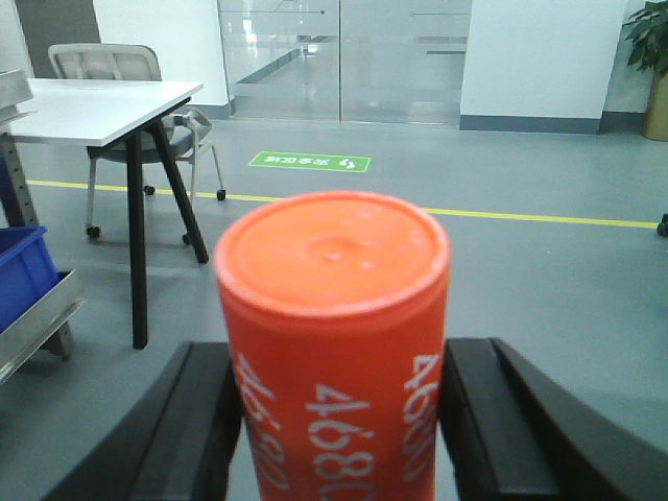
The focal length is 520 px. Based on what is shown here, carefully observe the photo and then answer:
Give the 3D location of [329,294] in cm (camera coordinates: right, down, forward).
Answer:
(-0.1, 0.9, 8.0)

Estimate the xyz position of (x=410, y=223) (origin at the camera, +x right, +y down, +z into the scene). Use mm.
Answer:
(14, -2, 96)

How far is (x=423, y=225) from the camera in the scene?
0.315 ft

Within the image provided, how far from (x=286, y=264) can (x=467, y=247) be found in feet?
7.325

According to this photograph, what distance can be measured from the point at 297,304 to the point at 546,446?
0.137 ft

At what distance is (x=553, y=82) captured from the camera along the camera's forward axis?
352.8 cm

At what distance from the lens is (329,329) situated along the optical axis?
0.252 ft

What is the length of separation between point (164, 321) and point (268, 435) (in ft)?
6.000

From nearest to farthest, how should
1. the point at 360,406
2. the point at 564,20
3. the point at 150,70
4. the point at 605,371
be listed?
the point at 360,406
the point at 605,371
the point at 150,70
the point at 564,20

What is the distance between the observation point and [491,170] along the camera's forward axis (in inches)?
120.34

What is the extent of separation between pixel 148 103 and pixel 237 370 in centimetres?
170.0

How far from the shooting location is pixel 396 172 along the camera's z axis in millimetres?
3049

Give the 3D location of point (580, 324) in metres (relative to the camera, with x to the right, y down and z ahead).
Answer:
(0.839, 0.306, 1.764)

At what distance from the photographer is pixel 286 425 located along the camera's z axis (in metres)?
0.089

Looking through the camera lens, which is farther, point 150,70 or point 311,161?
point 311,161

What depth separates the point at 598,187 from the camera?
9.206 feet

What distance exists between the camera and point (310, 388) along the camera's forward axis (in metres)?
0.083

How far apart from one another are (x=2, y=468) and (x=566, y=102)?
11.955 ft

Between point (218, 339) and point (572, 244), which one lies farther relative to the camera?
point (572, 244)

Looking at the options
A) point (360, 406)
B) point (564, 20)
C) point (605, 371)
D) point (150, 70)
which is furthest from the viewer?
point (564, 20)

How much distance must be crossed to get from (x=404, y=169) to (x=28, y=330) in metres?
2.271

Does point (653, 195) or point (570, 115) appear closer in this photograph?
point (653, 195)

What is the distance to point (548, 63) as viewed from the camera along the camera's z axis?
348.2cm
